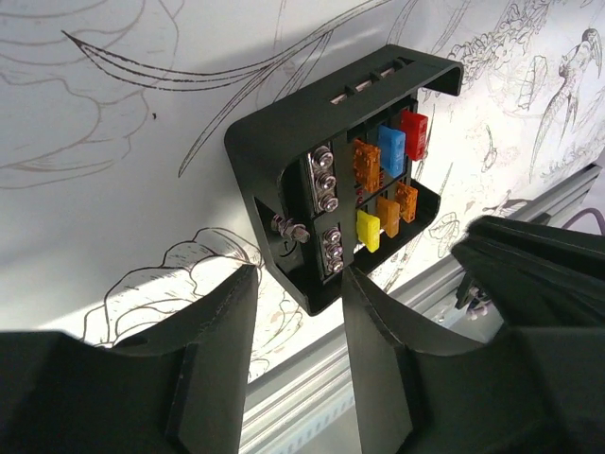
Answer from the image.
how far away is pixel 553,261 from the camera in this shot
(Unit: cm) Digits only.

13.4

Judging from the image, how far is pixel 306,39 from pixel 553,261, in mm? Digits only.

119

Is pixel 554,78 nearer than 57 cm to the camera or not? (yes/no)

yes

